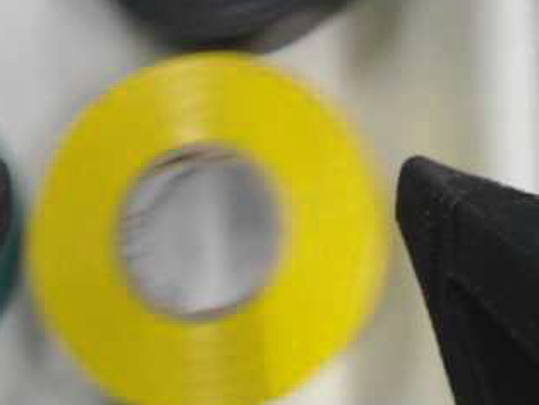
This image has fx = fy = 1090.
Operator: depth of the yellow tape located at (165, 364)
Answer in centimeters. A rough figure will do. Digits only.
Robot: 22
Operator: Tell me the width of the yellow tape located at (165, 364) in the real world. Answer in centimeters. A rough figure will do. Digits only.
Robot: 7
